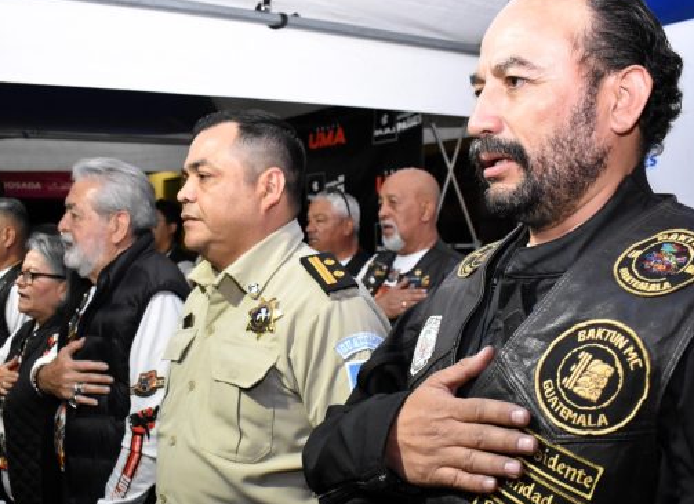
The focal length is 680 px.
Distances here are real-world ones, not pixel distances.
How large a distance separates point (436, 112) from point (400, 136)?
192cm

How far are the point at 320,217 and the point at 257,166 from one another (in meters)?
3.17

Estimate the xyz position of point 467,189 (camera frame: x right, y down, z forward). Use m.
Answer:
(1.16, -0.60, 6.69)

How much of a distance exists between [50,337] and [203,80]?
51.7 inches

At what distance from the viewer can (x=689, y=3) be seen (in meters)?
2.84

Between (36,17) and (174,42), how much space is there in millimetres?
519

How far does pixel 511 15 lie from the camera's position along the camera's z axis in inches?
45.5

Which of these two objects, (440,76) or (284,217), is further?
(440,76)

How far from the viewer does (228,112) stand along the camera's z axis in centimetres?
226

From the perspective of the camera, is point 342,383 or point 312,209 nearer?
point 342,383

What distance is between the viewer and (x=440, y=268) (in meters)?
4.30

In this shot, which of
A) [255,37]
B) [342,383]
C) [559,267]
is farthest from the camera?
[255,37]

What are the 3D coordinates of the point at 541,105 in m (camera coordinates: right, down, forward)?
(0.30, -0.23, 1.10)

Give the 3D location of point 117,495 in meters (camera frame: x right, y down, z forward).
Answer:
(-0.77, 0.81, 2.23)

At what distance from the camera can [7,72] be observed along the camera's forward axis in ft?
8.08

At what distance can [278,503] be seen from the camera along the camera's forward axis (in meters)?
1.71

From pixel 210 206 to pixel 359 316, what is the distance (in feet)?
1.92

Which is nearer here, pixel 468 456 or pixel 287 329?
pixel 468 456

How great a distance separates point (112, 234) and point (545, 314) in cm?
215

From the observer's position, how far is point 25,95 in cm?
533

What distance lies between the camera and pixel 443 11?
3.28 m

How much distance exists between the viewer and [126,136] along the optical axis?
5.76 meters

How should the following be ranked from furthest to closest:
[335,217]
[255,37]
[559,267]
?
1. [335,217]
2. [255,37]
3. [559,267]
